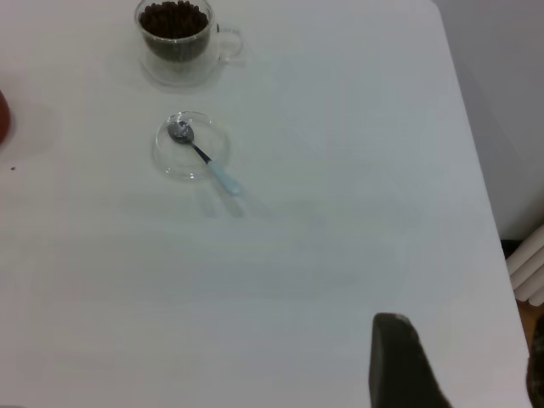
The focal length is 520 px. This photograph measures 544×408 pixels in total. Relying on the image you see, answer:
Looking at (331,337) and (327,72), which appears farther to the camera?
(327,72)

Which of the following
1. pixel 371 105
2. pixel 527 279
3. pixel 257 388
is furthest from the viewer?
pixel 527 279

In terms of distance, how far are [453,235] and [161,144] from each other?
0.324m

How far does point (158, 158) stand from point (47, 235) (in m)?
0.136

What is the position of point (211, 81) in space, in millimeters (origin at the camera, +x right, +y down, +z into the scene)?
(-67, -153, 623)

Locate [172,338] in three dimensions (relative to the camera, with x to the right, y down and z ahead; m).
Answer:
(-0.084, 0.116, 0.461)

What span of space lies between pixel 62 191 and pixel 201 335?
210 millimetres

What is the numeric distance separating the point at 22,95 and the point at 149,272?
269 mm

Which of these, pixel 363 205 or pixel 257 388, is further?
pixel 363 205

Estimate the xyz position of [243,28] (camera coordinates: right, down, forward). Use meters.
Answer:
(-0.031, -0.233, 0.672)

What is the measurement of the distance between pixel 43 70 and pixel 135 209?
0.226 metres

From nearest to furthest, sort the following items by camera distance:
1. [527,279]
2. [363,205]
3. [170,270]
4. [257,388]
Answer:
[257,388] → [170,270] → [363,205] → [527,279]

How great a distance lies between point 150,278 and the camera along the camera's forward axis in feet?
1.605

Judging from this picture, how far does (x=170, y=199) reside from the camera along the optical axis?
21.06 inches

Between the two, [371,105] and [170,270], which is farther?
[371,105]

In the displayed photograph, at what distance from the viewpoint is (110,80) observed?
0.612 m

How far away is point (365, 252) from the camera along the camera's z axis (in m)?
0.517

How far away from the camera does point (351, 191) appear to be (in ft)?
1.818

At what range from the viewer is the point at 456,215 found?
54.7 centimetres

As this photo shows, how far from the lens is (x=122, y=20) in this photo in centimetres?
66.4

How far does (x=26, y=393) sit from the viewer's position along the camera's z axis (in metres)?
0.430

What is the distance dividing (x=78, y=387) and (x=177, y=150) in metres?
0.257

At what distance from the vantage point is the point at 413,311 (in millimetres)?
489
